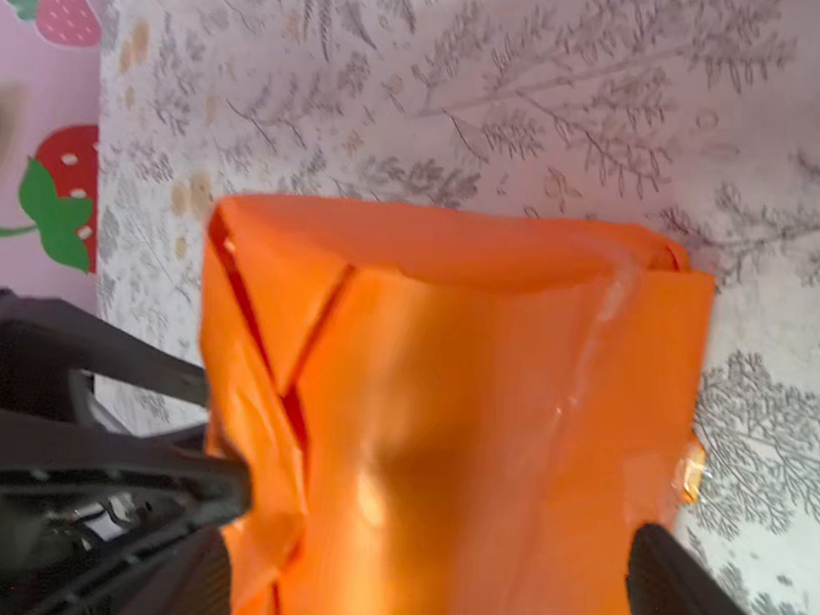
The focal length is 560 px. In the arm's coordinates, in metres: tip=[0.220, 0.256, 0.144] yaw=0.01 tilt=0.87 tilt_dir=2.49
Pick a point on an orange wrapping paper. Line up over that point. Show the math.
Orange wrapping paper: at (454, 367)
Where the gripper would land: (679, 422)
Gap right in the image ~ -0.008 m
Gap up in the image ~ 0.028 m
Image right, in the arm's axes = (cos(yaw), sin(yaw)) = (cos(0.01), sin(0.01)) = (1.000, 0.010)
Image up, in the arm's axes = (-sin(yaw), cos(yaw)) = (-0.010, 1.000)
Move = gap right * image right + gap up * image up = -0.008 * (1.000, 0.010) + 0.028 * (-0.010, 1.000) = (-0.008, 0.028) m
Target = tip + move = (0.220, 0.256) + (-0.008, 0.028) = (0.212, 0.284) m
Distance to move = sqrt((-0.008)**2 + 0.028**2) = 0.029 m
Lined up to begin with (within 0.02 m)? 0.029 >= 0.02, so no
